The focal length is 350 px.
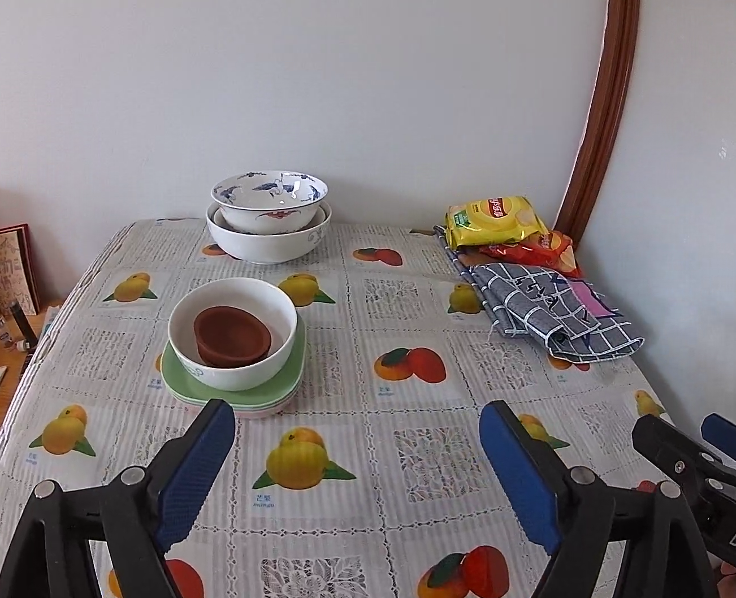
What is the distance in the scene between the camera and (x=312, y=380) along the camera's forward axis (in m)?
0.353

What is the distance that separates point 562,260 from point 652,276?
225 millimetres

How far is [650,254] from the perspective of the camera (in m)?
0.534

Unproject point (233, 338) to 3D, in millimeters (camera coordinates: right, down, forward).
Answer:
(-124, 36, 304)

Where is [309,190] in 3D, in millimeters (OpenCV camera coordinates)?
(-96, -182, 555)

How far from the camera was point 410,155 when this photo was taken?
24.35 inches

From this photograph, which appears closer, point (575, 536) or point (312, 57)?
point (575, 536)

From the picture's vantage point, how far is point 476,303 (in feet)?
1.678

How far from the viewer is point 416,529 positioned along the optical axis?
0.240 meters

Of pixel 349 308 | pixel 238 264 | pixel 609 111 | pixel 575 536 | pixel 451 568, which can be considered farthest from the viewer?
pixel 609 111

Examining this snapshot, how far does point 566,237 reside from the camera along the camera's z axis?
597mm

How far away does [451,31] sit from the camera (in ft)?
1.576

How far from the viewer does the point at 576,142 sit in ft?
2.122

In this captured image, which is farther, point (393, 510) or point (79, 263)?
point (79, 263)

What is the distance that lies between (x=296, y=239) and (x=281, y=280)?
61 mm

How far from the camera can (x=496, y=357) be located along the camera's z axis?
42.3 cm

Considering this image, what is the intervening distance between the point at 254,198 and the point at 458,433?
18.96 inches

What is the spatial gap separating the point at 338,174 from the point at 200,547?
601 mm

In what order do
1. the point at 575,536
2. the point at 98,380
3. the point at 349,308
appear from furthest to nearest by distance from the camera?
1. the point at 349,308
2. the point at 98,380
3. the point at 575,536

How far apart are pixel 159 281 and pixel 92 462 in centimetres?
28.1

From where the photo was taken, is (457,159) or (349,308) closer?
(349,308)

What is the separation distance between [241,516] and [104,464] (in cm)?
13.9

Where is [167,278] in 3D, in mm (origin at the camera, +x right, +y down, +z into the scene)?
(-287, -32, 440)
